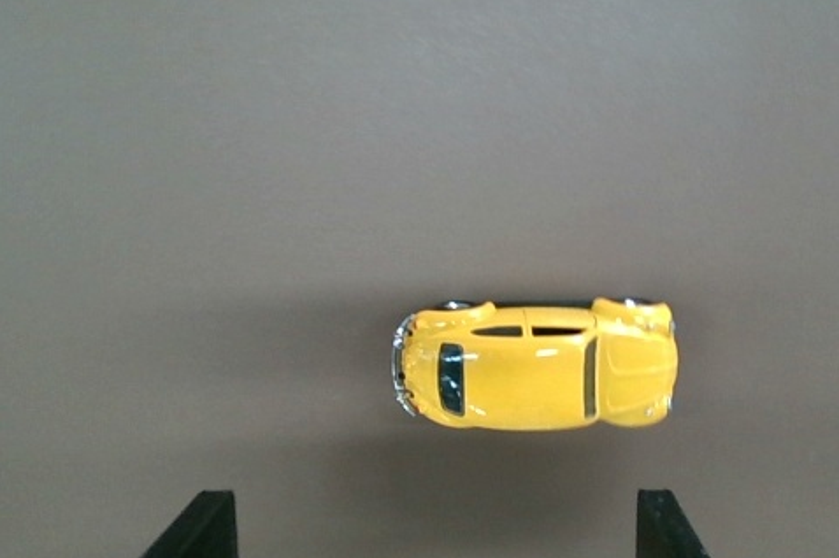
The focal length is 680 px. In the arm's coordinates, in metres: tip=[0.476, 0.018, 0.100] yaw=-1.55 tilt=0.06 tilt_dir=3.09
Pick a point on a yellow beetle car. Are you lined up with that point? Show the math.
Yellow beetle car: at (494, 364)
Going straight down, the gripper lands at: (453, 388)
Error right in the image ≈ 0.015 m
Error up in the image ≈ 0.009 m
Image right, in the arm's axes = (cos(yaw), sin(yaw)) = (cos(-1.55), sin(-1.55)) = (0.021, -1.000)
Image up, in the arm's axes = (-sin(yaw), cos(yaw)) = (1.000, 0.021)
Move = error right * image right + error up * image up = 0.015 * (0.021, -1.000) + 0.009 * (1.000, 0.021) = (0.009, -0.015) m
New position = tip + move = (0.476, 0.018) + (0.009, -0.015) = (0.485, 0.003) m
Distance to move = sqrt(0.009^2 + (-0.015)^2) = 0.017 m
Lined up (within 0.02 m)? 0.017 < 0.02, so yes
